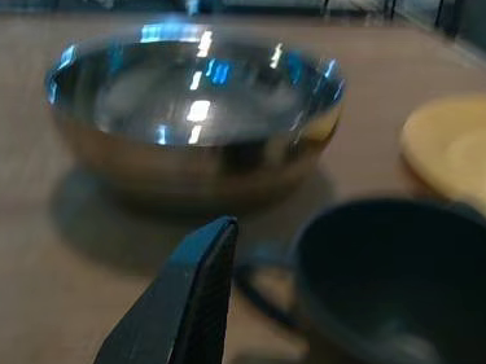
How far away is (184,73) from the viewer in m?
0.348

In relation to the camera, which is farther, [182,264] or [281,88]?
[281,88]

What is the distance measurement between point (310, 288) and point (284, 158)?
0.247ft

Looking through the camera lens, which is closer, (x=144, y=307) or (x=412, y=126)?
(x=144, y=307)

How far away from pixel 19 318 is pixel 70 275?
29 mm

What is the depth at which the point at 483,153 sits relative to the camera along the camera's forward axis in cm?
36.1

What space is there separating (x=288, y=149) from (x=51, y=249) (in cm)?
13.1

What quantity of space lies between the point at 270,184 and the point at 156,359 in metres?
0.196

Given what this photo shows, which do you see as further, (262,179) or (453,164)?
(453,164)

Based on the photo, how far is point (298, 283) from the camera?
0.172 m

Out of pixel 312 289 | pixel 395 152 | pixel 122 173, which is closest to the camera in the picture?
pixel 312 289

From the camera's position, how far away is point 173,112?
1.079 ft

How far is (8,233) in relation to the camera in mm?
289

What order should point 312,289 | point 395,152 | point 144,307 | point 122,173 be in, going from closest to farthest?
point 144,307, point 312,289, point 122,173, point 395,152

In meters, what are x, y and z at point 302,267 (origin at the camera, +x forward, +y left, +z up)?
(0.187, -0.022, -0.031)

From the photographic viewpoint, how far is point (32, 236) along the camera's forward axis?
28.7cm

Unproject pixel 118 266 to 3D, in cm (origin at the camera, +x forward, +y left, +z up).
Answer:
(26.1, 5.9, -4.1)

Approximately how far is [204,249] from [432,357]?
0.498 ft

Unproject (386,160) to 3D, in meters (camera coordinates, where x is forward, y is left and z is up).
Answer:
(0.357, -0.102, 0.014)

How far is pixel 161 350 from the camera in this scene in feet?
0.229

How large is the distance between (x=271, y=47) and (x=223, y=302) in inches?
11.01

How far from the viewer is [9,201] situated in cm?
31.5

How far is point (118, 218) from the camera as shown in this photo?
0.294 meters
